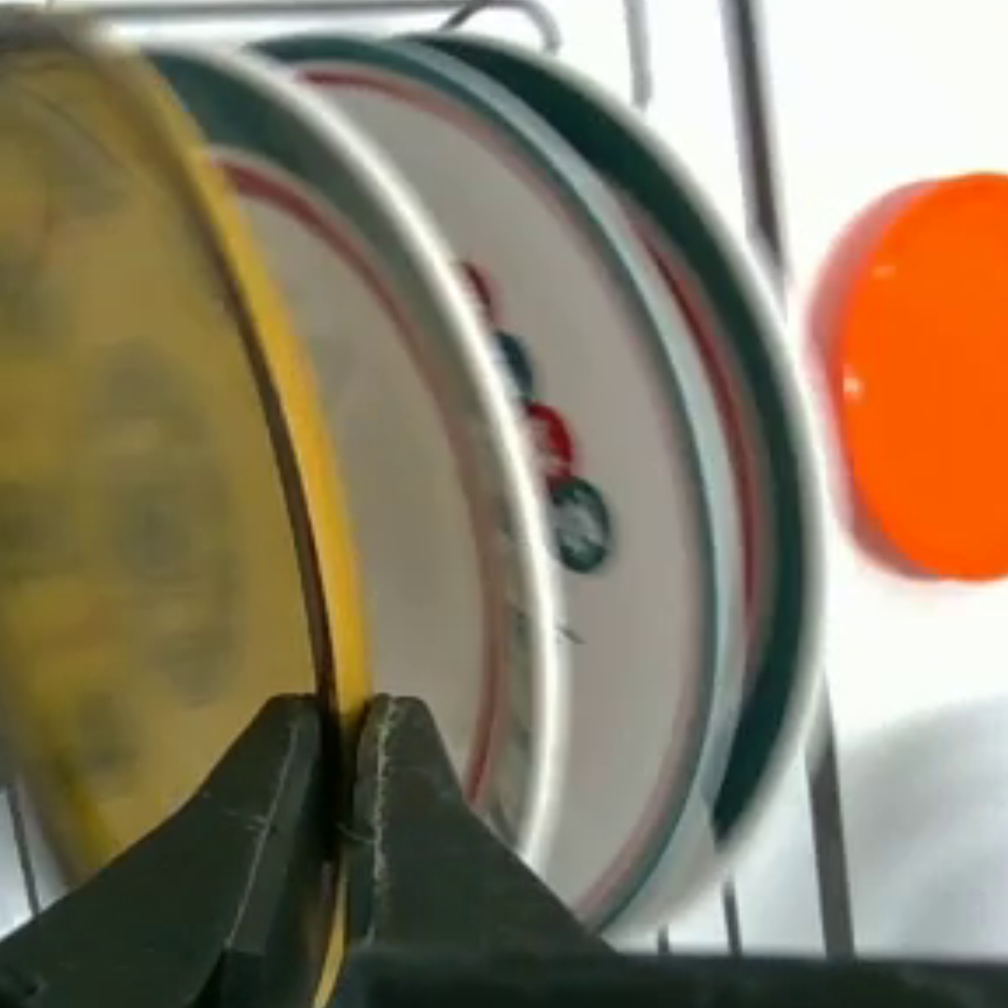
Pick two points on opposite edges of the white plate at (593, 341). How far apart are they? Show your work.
True size ≈ 15.1 cm
Edge pixels: (429, 51), (700, 846)
Size in the image = √((700 − 429)² + (846 − 51)²) = 840 px
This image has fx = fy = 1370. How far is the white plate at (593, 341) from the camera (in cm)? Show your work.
Distance = focal length × true size / size in the image = 1370 × 15.1 / 840 = 24.6 cm
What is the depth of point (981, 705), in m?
0.532
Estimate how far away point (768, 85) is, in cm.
46.2
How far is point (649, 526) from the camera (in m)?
0.239
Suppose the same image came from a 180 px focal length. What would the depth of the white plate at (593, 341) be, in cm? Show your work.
Distance = focal length × true size / size in the image = 180 × 15.1 / 840 = 3.2 cm
